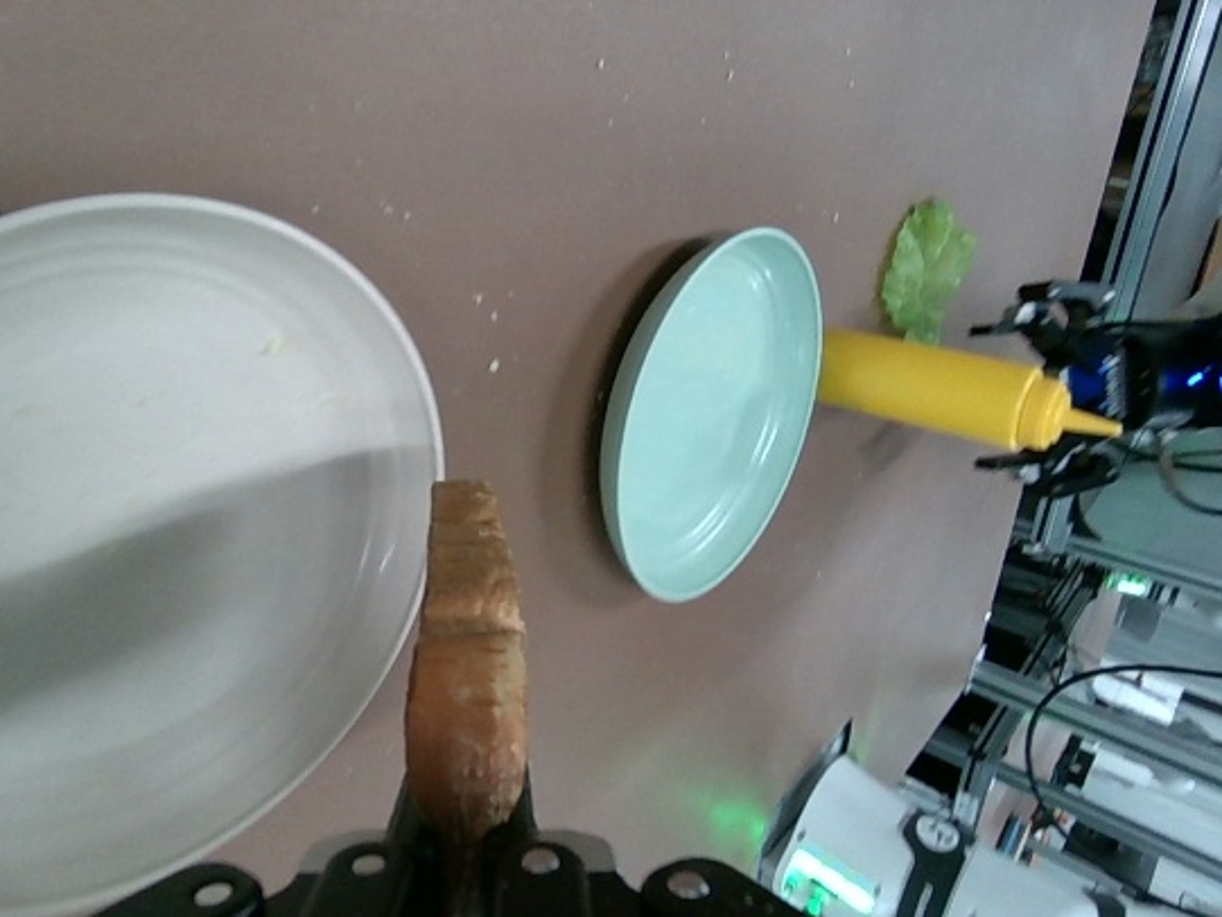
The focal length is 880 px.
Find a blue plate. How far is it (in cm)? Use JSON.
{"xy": [710, 407], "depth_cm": 48.8}
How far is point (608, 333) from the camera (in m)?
0.41
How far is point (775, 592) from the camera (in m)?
0.66
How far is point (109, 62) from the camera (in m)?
0.22
